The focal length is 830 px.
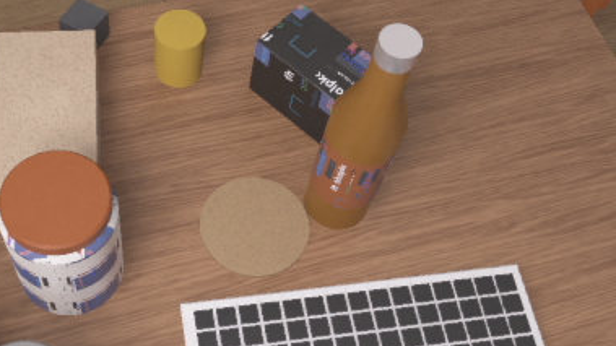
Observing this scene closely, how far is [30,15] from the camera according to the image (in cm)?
169.7

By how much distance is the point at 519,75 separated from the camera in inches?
34.85

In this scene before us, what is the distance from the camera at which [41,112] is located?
710mm

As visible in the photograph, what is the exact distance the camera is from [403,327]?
709 mm

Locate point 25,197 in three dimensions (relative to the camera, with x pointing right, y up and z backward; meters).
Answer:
(-0.205, -0.017, -0.584)

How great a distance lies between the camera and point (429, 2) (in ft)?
3.011

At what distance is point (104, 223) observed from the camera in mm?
588

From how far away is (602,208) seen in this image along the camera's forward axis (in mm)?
818

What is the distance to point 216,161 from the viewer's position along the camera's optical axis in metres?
0.778

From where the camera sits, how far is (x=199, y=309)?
687 millimetres
